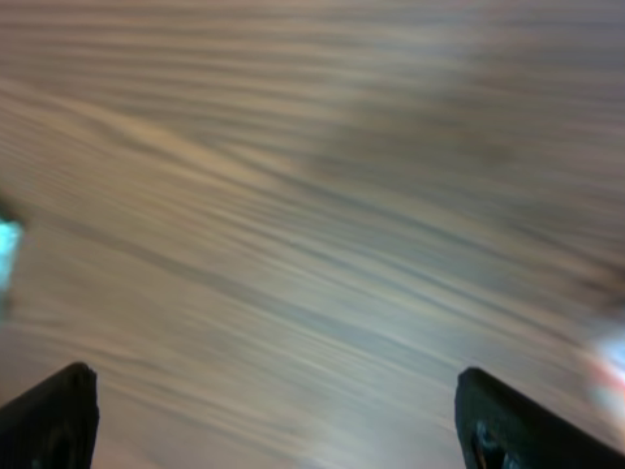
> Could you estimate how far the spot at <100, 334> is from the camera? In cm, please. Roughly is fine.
Roughly 28cm from the viewpoint.
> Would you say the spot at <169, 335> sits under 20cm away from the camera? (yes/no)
no
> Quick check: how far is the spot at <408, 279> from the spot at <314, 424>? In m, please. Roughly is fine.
About 0.12m.
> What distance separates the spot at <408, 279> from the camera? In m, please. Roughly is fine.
Roughly 0.18m from the viewpoint.
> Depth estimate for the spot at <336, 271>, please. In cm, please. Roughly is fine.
Depth: 19cm.
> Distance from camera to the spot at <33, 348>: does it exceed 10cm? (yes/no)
yes
